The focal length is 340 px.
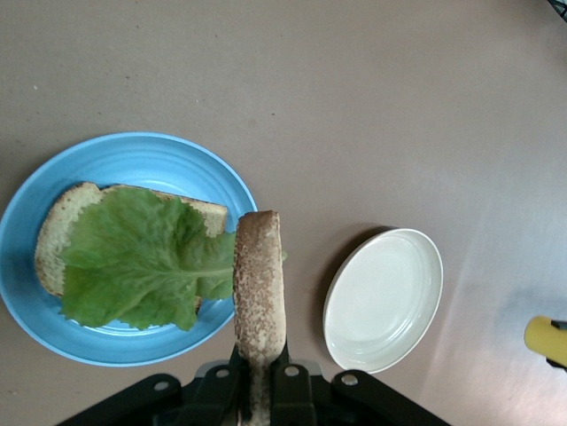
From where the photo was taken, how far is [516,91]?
51.0cm

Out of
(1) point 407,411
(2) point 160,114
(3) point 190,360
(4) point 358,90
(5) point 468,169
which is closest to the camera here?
(1) point 407,411

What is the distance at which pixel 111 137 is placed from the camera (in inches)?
9.79

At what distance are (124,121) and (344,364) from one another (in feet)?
1.216

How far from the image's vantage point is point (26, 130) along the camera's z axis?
0.247 meters

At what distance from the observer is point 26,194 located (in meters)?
0.237

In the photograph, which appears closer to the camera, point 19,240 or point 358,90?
point 19,240

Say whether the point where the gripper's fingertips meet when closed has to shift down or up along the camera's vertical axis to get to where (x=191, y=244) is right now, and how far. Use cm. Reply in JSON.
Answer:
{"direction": "up", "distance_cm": 3.9}

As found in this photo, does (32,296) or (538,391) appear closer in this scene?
(32,296)

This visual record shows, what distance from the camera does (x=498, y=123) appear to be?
1.661 ft

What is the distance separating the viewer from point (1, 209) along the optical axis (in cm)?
25.1

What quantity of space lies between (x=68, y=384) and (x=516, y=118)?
66.5cm

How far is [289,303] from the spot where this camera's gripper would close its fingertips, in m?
0.235

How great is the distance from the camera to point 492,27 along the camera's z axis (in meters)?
0.454

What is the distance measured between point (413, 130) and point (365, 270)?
18.4 centimetres

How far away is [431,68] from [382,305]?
31.1 cm

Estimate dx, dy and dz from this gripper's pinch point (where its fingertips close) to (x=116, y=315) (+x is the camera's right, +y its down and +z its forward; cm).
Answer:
(-12.0, 1.3, 9.8)

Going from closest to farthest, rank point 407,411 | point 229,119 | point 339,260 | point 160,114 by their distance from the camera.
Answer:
point 407,411, point 160,114, point 229,119, point 339,260

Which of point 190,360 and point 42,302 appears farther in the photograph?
point 190,360

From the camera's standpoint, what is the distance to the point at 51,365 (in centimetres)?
28.9

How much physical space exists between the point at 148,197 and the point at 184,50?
0.127 metres

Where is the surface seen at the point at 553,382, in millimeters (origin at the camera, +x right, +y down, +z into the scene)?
(665, 411, 850)

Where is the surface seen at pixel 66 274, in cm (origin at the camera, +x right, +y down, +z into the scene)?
(-16.3, 4.3, 25.2)

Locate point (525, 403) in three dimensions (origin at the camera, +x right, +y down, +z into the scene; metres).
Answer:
(0.562, 0.437, 0.800)

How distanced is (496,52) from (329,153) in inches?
12.01

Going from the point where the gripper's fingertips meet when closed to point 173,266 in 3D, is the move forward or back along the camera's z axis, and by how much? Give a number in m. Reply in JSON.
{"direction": "forward", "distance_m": 0.118}

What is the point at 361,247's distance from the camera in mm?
408
